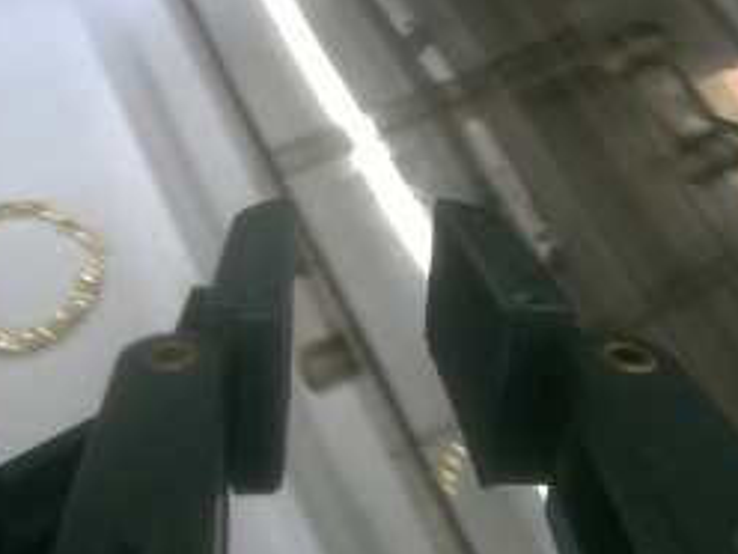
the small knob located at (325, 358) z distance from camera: 14 centimeters
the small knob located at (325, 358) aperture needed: 1 centimeter
